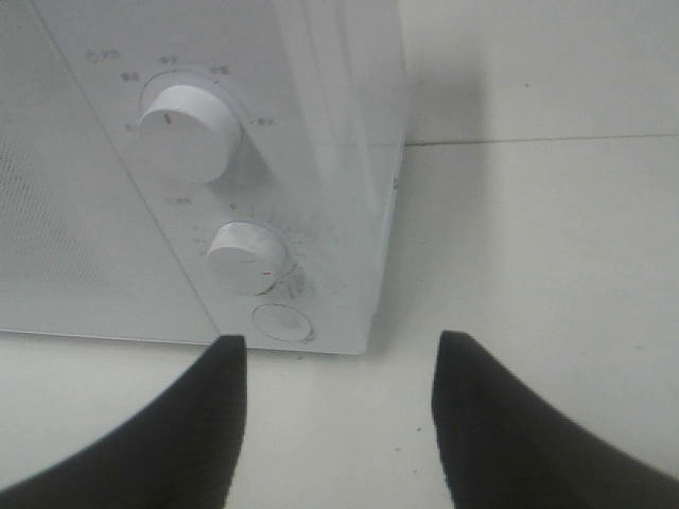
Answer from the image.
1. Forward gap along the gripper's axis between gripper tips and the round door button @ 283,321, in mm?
Approximately 170mm
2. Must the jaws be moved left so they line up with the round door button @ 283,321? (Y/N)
Y
